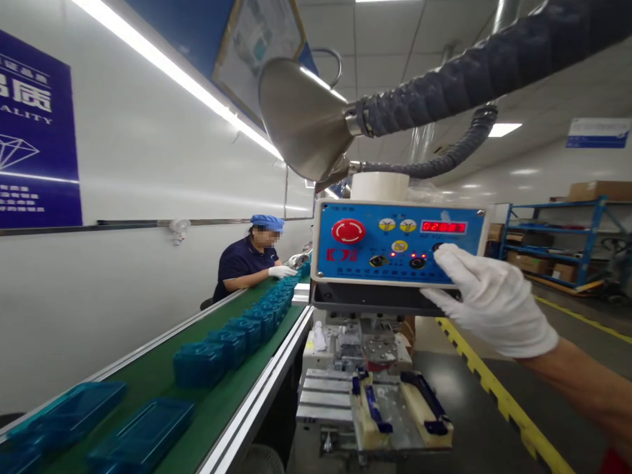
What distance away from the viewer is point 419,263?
26.7 cm

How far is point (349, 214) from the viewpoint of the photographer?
0.26 m

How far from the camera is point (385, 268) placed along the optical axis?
271 millimetres

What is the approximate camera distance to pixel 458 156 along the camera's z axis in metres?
1.10

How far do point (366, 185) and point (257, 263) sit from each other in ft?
4.20

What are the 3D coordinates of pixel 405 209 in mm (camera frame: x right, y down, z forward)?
(109, -44, 251)

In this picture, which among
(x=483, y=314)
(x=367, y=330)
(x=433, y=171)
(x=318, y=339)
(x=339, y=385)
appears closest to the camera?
(x=483, y=314)

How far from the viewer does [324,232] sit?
27.0cm

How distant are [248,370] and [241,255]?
90.0 centimetres

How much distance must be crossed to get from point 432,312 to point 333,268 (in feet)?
0.54

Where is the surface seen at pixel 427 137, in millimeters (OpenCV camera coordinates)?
(1315, -1564, 2398)

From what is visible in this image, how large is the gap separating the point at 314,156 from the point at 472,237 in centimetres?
58.0

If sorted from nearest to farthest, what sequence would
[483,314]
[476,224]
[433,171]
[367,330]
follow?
[483,314]
[476,224]
[367,330]
[433,171]

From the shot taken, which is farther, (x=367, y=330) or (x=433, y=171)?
(x=433, y=171)

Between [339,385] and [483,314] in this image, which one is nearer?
[483,314]

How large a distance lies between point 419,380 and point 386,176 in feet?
1.75

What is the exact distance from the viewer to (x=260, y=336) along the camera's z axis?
2.323 feet

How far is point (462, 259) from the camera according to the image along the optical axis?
0.22 meters

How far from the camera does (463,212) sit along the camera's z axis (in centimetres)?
24.3

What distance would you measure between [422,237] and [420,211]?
4.3 cm

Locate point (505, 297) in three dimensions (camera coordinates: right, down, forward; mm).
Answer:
(186, 79, 196)

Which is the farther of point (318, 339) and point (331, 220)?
point (318, 339)

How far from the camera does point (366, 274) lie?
0.901ft
